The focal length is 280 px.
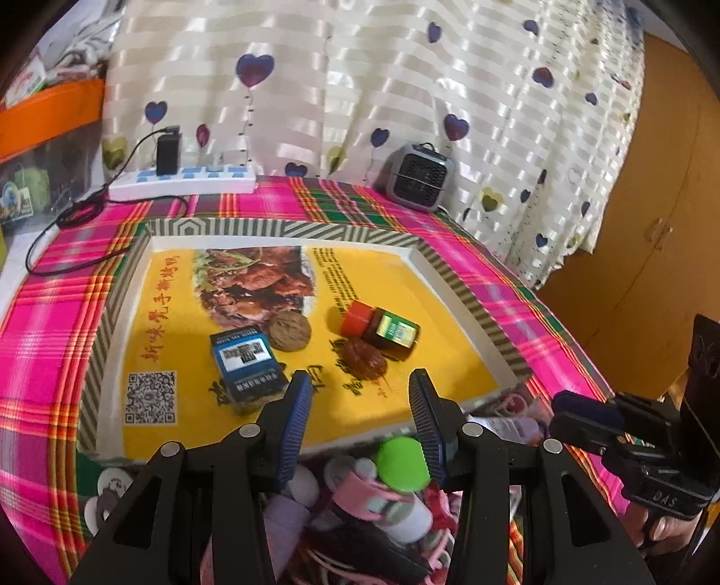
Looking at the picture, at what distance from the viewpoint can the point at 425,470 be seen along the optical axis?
0.129 m

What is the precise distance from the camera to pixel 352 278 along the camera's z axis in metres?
0.284

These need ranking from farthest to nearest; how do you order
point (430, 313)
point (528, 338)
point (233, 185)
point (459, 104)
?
point (459, 104)
point (233, 185)
point (528, 338)
point (430, 313)

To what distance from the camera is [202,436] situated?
127 mm

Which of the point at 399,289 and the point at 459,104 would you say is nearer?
the point at 399,289

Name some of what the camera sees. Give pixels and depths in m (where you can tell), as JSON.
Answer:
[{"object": "blue box", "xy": [245, 360], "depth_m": 0.155}, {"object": "white power strip", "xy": [180, 182], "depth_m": 0.326}, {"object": "wooden cabinet", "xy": [653, 225]}, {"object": "green lid", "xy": [403, 464], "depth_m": 0.129}, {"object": "walnut", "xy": [290, 332], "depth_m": 0.180}, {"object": "red lid", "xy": [356, 319], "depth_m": 0.199}]

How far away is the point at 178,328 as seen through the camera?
0.570 feet

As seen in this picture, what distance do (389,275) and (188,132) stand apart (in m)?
0.443

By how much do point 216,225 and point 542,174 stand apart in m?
0.933

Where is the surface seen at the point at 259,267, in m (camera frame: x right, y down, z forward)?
(-0.095, -0.036, 0.252)

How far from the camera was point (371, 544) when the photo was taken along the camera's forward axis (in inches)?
3.71

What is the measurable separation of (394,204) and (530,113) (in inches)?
18.82

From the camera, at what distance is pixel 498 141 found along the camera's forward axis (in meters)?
0.507

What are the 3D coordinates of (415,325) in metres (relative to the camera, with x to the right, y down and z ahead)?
(0.042, 0.014, 0.205)

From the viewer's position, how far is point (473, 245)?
0.505 m

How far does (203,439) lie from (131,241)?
0.248m

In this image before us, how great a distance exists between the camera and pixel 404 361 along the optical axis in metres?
0.218

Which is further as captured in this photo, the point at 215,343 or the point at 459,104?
the point at 459,104
